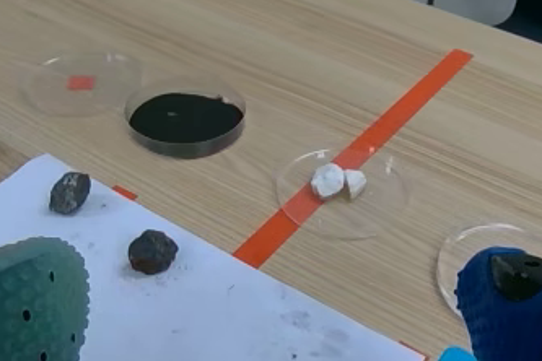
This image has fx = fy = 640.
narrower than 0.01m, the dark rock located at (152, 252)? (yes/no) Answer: no
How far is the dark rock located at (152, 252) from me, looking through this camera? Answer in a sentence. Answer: The distance between the lens and the dark rock located at (152, 252) is 0.367m.
